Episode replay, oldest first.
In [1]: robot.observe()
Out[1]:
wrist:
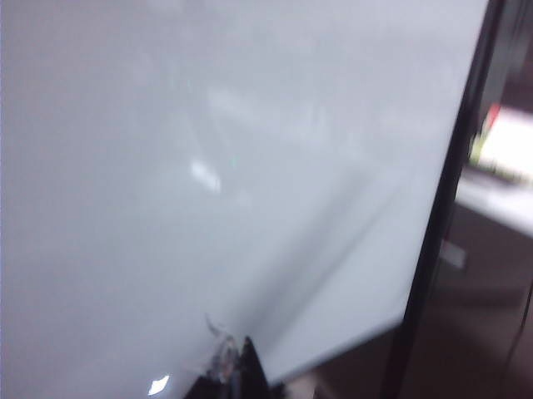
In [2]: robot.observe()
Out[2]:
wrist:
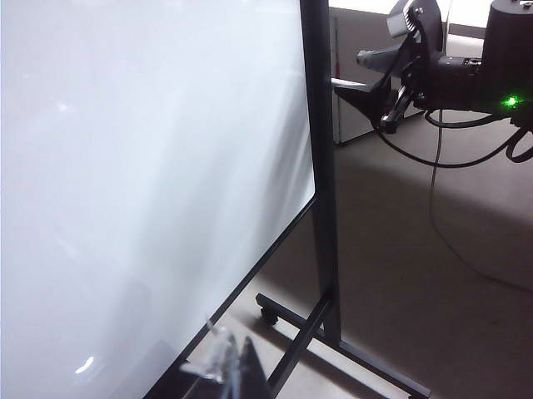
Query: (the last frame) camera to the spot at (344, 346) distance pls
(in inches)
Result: 39.7 inches
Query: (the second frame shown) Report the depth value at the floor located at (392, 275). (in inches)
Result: 49.6 inches
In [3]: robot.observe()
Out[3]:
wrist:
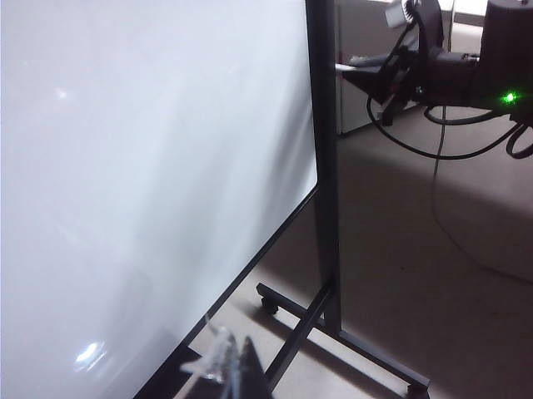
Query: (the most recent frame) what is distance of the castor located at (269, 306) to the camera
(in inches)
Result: 46.3 inches
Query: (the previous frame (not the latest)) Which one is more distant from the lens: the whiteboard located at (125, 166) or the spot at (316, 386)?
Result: The spot at (316, 386)
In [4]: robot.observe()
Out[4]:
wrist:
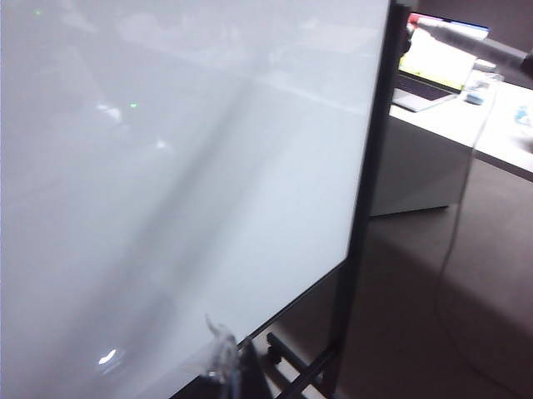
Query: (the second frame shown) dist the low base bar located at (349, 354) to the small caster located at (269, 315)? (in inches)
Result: 11.0 inches
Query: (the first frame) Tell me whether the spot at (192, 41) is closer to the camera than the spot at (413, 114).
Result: Yep
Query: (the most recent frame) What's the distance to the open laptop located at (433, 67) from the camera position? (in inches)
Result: 55.4 inches
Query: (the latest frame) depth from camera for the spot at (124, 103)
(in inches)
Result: 12.3 inches
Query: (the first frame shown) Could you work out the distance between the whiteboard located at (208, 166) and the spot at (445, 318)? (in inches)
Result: 66.0 inches
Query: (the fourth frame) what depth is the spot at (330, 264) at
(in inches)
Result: 29.9 inches
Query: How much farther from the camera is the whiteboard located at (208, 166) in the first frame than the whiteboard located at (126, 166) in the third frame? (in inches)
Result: 4.4 inches
